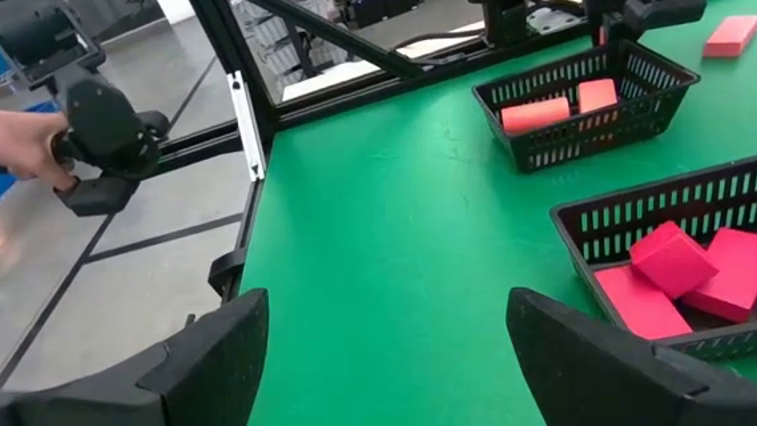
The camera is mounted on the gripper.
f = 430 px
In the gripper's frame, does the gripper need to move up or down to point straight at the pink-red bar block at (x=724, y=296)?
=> down
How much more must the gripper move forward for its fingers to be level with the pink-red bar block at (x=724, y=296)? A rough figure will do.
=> 11 cm
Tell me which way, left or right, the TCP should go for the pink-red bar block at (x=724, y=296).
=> right
